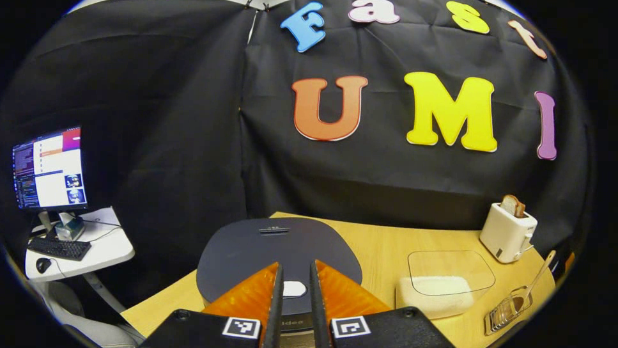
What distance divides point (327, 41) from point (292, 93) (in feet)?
0.995

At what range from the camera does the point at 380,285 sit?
0.366 meters

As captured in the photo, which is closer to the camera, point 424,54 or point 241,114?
point 424,54

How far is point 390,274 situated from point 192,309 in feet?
1.437

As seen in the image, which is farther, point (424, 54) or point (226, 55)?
point (226, 55)

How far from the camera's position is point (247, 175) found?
36.39 inches

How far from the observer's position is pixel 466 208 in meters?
0.541

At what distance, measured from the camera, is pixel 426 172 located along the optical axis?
580 millimetres

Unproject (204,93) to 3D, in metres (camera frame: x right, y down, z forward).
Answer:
(-0.451, -0.407, 0.738)

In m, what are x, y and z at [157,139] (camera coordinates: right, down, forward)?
(-0.611, -0.166, 0.643)

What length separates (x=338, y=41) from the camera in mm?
651

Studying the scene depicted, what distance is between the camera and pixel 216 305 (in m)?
0.075

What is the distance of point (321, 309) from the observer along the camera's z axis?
7.8 centimetres

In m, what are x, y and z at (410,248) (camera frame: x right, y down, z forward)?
(0.305, 0.248, 0.511)

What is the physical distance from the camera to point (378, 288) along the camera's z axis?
35.6 cm

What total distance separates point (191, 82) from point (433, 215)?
3.708ft

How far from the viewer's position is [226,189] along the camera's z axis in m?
0.881

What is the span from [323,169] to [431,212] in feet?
1.431

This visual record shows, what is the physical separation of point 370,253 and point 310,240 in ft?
1.083

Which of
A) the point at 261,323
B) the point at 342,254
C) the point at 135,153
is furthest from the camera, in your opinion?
the point at 135,153

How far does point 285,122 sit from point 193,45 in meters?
0.619

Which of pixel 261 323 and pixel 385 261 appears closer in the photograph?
pixel 261 323

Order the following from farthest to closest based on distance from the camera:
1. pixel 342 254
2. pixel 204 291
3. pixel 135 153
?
pixel 135 153
pixel 342 254
pixel 204 291
